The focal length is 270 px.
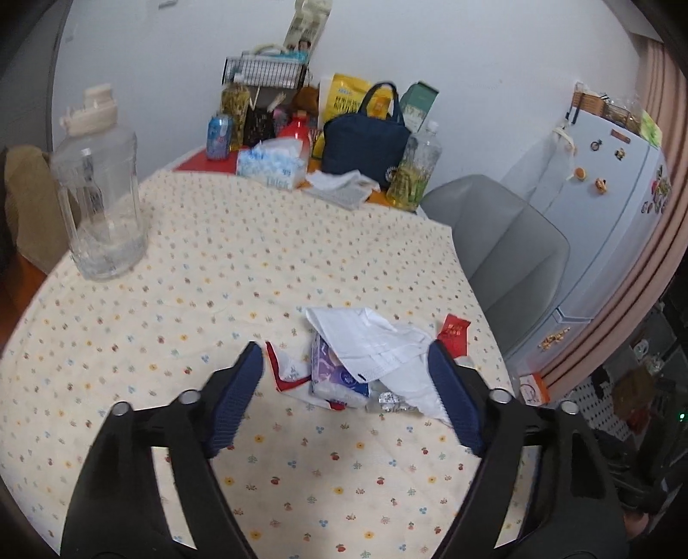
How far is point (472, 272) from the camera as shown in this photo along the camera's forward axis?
2.281 feet

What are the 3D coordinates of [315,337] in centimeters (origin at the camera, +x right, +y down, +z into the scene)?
(-2.8, 6.0, 25.3)

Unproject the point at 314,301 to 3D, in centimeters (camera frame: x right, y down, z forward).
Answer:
(-3.6, 3.1, 31.8)

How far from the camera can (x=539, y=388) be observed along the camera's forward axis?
110.8cm

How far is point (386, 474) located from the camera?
182 mm

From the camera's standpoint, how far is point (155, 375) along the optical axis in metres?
0.187

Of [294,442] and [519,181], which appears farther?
[519,181]

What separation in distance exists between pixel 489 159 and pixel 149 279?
48.21 inches

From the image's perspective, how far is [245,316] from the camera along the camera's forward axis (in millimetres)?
272

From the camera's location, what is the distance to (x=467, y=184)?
2.260 feet

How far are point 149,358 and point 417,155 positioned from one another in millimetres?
616

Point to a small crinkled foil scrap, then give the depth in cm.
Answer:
(388, 397), 21.2 cm

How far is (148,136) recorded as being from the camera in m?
0.767

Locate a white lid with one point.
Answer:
[100, 115]

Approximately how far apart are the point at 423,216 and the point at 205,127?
33.92 inches

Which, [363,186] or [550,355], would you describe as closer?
[363,186]

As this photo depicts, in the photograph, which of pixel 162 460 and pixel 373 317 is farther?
pixel 373 317

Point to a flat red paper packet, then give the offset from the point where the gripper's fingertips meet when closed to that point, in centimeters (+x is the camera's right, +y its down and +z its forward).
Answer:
[453,335], offset (14.9, 4.6, 19.9)

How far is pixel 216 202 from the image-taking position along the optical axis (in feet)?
1.384

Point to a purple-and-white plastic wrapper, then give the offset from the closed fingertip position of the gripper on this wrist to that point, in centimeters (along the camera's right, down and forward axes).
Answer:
(333, 378), offset (-0.9, 5.3, 8.3)

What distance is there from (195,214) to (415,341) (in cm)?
38.1
